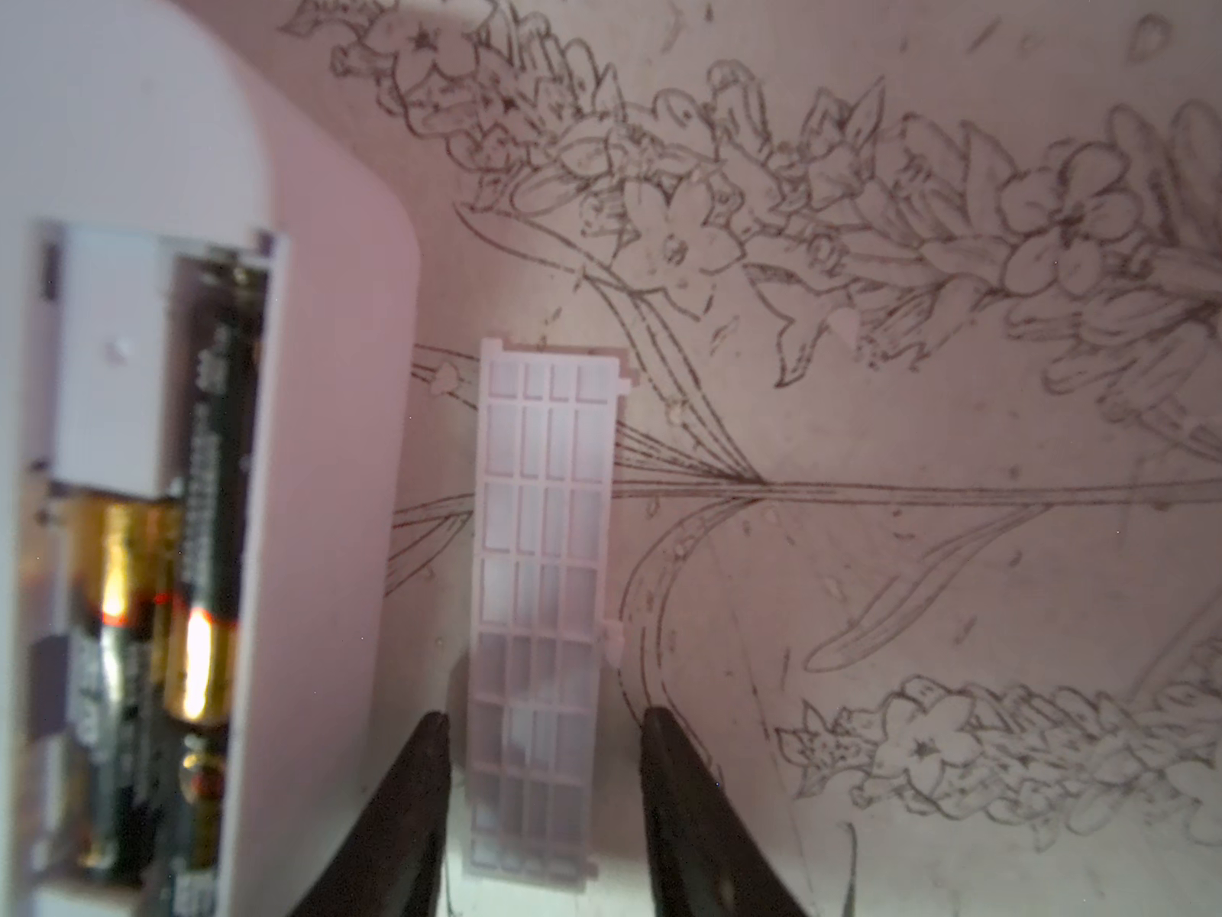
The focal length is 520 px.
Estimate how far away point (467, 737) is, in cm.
9.9
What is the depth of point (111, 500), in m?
0.055
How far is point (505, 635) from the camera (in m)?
0.096
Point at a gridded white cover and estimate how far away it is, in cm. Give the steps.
Pixel: (548, 396)
Edge pixels: (509, 876), (556, 354)
Apparent size = √((556 − 509)² + (876 − 354)²) = 524 px
Real size ≈ 9.5 cm
Distance from the camera = focal length × real size ÷ apparent size = 520 × 9.5 ÷ 524 = 9.4 cm
